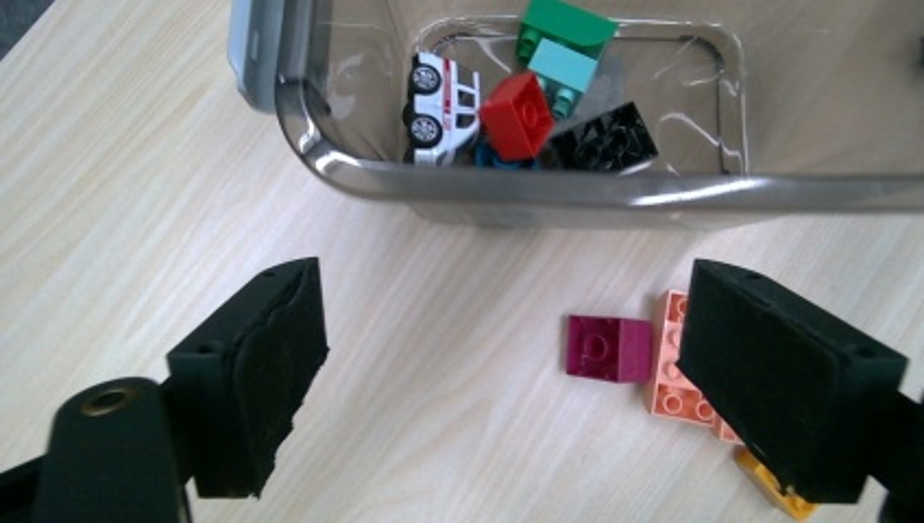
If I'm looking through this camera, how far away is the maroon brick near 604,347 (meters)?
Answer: 0.237 m
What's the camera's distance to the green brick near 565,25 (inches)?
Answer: 9.6 in
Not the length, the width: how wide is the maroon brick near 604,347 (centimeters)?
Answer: 4.2 cm
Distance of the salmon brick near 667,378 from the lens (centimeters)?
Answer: 23.8 cm
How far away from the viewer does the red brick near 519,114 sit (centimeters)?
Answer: 23.1 cm
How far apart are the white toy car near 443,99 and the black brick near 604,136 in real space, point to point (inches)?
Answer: 3.3 in
